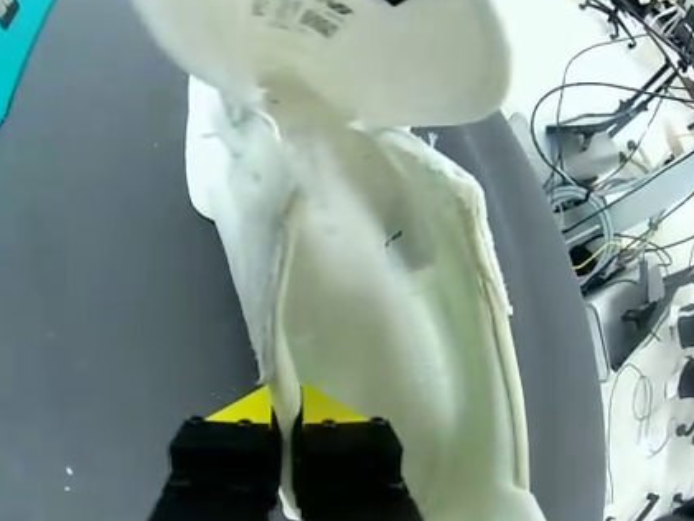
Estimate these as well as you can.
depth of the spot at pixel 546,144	0.79 m
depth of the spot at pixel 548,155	0.78 m
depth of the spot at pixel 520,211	0.21 m
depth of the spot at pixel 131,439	0.14 m
